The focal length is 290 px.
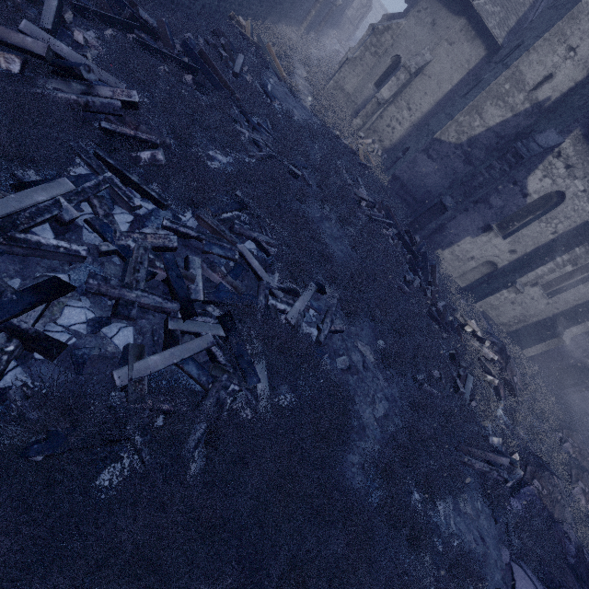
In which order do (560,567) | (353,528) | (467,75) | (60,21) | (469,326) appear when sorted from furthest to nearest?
(467,75) > (469,326) > (560,567) > (60,21) > (353,528)

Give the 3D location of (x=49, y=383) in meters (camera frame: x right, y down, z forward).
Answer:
(-2.35, 0.85, 2.82)

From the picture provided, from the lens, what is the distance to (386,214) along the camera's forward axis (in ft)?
39.3

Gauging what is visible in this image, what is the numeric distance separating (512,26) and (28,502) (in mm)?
22279

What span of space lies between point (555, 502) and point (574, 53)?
15.5m

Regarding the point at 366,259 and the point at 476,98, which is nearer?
the point at 366,259

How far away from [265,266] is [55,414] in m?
4.14

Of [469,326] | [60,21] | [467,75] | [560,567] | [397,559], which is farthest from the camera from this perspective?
[467,75]

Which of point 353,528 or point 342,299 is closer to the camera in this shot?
point 353,528

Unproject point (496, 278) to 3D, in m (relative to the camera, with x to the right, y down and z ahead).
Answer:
(9.85, -0.79, 14.37)

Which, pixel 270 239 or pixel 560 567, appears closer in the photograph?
pixel 270 239

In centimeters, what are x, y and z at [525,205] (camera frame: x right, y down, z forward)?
(1008, -387, 1283)

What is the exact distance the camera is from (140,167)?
16.3 ft

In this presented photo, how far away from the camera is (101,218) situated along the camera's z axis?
4223 mm

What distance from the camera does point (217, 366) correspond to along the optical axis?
416 centimetres

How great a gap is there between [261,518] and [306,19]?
98.4ft

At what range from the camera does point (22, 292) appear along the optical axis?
3.13m

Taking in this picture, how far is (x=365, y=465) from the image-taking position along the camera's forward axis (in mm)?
5145

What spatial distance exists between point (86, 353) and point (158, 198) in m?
2.83

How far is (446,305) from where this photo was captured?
462 inches

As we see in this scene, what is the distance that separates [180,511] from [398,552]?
11.2 feet

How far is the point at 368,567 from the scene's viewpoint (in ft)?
13.5

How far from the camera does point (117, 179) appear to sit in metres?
4.73
